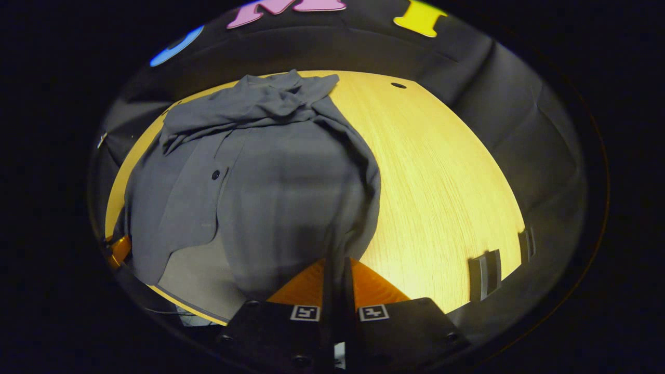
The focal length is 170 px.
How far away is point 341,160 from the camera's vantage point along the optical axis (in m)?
0.205

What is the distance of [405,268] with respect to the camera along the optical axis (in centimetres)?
14.1

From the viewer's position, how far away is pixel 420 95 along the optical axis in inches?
15.90

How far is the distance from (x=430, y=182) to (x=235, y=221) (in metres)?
0.247

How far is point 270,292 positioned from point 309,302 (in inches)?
2.57

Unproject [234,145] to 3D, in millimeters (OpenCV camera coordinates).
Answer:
(-151, -80, 211)

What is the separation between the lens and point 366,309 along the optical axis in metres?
0.065

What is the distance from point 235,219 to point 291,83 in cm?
42.5

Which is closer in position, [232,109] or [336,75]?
[232,109]

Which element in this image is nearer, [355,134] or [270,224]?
[270,224]

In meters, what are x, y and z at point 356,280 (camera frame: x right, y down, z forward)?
(0.016, 0.072, 0.102)

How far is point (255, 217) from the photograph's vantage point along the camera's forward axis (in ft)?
0.504

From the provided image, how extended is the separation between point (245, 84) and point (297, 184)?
1.520 feet

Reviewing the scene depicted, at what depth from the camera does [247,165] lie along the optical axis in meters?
0.189

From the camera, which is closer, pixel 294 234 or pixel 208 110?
pixel 294 234

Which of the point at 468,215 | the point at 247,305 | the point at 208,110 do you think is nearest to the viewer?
the point at 247,305

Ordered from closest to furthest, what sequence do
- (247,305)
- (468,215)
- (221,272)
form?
1. (247,305)
2. (221,272)
3. (468,215)

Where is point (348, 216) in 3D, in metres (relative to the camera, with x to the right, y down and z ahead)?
(0.015, 0.028, 0.163)

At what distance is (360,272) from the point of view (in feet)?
0.371

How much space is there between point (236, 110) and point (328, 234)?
0.254 m

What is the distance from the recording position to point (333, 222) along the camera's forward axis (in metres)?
0.159

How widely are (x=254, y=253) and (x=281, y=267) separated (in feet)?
0.097

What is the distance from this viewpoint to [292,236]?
149mm
